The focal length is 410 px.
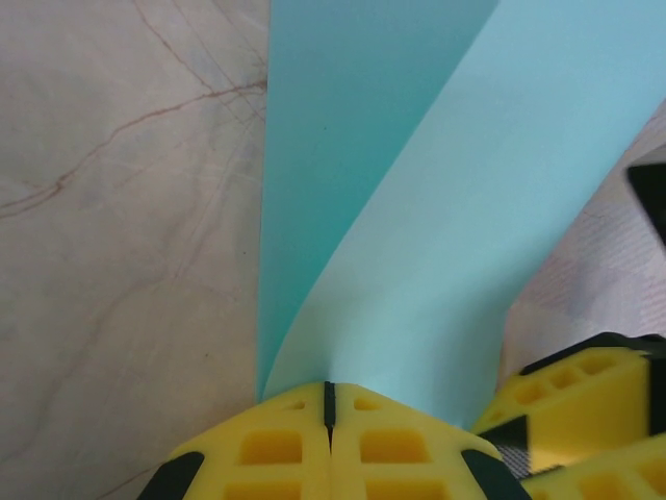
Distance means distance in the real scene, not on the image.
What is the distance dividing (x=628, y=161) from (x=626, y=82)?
3.7 centimetres

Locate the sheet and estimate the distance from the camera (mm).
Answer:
[416, 208], 102 mm

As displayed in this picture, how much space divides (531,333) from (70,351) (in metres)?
0.155

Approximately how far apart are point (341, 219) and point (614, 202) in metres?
0.163

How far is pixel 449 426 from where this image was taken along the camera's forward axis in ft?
0.226

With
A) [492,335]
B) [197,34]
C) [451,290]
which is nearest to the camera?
[197,34]

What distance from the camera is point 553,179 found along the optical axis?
14.6cm

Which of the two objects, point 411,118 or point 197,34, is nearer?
point 197,34

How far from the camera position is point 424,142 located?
0.325ft

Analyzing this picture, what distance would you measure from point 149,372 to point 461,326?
9.2 cm

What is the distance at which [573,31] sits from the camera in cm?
13.2

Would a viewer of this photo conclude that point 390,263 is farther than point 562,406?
No

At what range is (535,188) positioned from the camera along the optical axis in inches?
5.46

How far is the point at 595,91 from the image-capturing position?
0.499 ft

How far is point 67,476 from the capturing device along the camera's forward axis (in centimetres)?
6.4

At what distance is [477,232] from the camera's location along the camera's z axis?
0.121 meters

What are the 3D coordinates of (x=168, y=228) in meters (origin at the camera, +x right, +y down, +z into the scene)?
(-0.026, -0.004, 0.066)

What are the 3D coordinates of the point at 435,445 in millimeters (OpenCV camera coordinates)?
(17, 30, 63)
